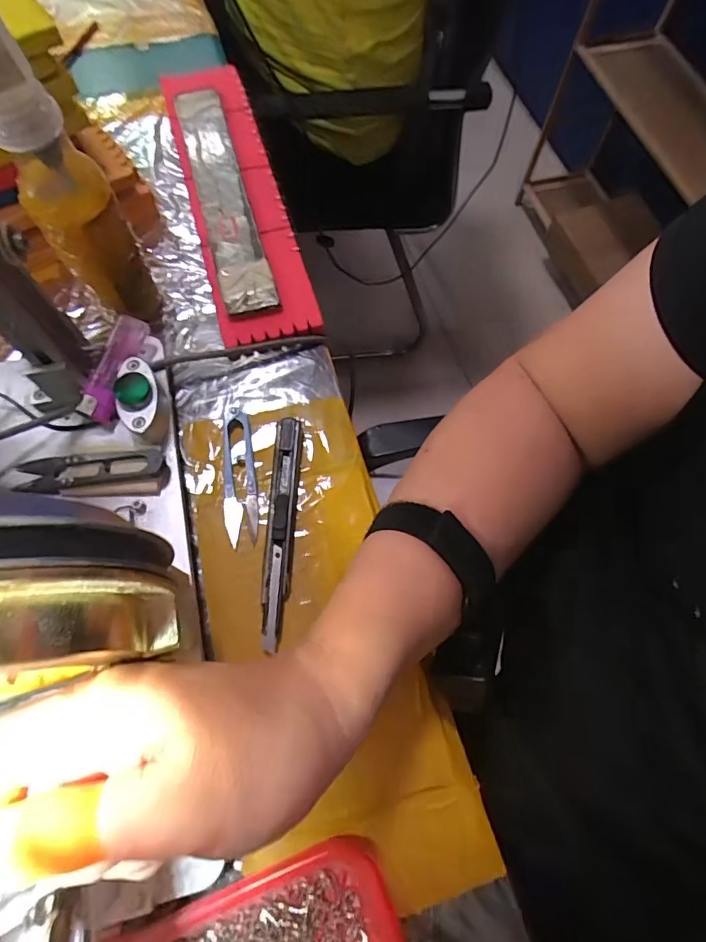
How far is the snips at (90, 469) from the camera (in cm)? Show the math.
Opposite edges: (11, 487), (169, 473)
Actual size across the view ~ 10.6 cm
Size in pixels = sqrt((169 - 11)**2 + (487 - 473)**2) = 159 px
Focal length ~ 490 px
Distance from the camera = focal length * actual size / size in pixels = 490 * 10.6 / 159 = 32.7 cm
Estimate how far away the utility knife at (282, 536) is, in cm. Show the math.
Opposite edges: (290, 417), (270, 654)
Actual size across the view ~ 16.0 cm
Size in pixels = sqrt((290 - 270)**2 + (654 - 417)**2) = 238 px
Distance from the camera = focal length * actual size / size in pixels = 490 * 16.0 / 238 = 32.9 cm
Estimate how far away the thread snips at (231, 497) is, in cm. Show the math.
Opposite edges: (228, 410), (235, 549)
Actual size across the view ~ 10.1 cm
Size in pixels = sqrt((235 - 228)**2 + (549 - 410)**2) = 139 px
Distance from the camera = focal length * actual size / size in pixels = 490 * 10.1 / 139 = 35.6 cm
